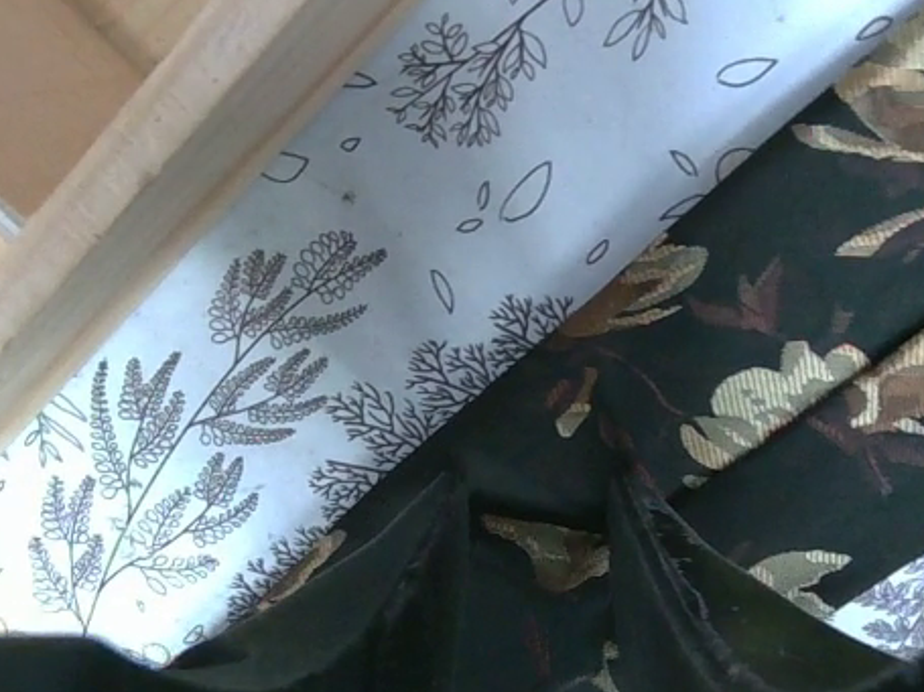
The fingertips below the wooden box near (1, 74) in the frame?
yes
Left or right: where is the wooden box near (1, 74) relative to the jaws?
left
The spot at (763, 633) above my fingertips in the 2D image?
no
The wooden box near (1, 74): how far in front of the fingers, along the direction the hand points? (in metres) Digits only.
0.011
